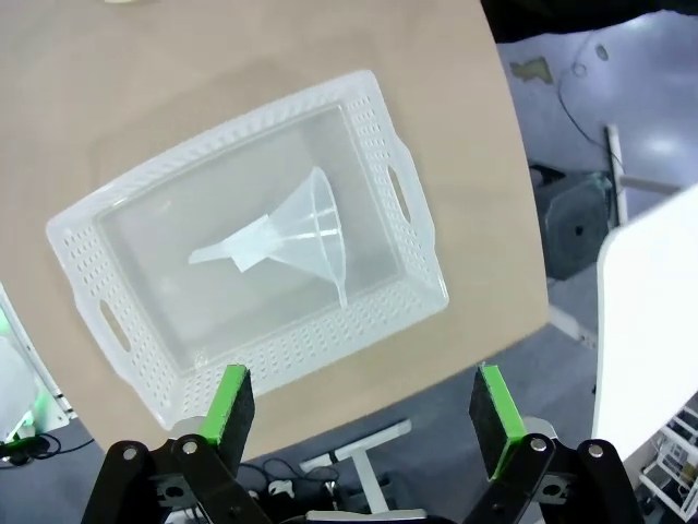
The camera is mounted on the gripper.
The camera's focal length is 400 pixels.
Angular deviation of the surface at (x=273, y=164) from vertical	90°
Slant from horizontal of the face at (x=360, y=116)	87°
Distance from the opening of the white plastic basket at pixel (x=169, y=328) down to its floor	7.3 cm
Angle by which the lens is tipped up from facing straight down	20°
